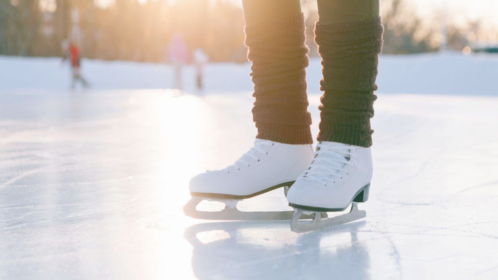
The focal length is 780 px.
The direct distance between the white shoelace seen at (x=248, y=156) and the ice skate seen at (x=249, y=181) works out to 0.06 m.
Between the skate blade seen at (x=235, y=211) and the knitted leg warmer seen at (x=279, y=79), the distance is 0.26 m.
A string stretched from the spot at pixel (x=289, y=96) to the spot at pixel (x=279, y=138) would measure 0.09 m.
